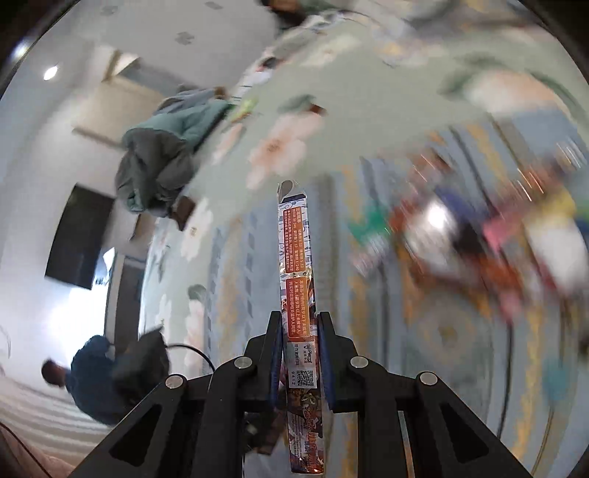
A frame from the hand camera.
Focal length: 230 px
Query: Please tell me the depth of the teal-grey quilt at <165, 154> as seen from the camera. [cm] Round it. Number only.
Result: 70
Query: Which of the point at <354, 437> and the point at <124, 178> is at the front, depth-wise?
Result: point at <354, 437>
Query: How far does the camera sit from the point at <399, 385>? [cm] Round it. Number only.
Result: 6
Query: The point at <247, 125> is further than the point at <307, 381> by how much? [cm] Round it. Number only.
Result: 49
Query: What's the spatial distance between the teal-grey quilt at <165, 154> and the point at <469, 186>? [cm] Round it. Number only.
Result: 91
Query: Checking: how far is the point at <469, 186> from my camera right now? [cm] Round it. Number only.
Result: 17
Query: please estimate depth for the point at <343, 427>
[cm] Round it. Number only.
Result: 19
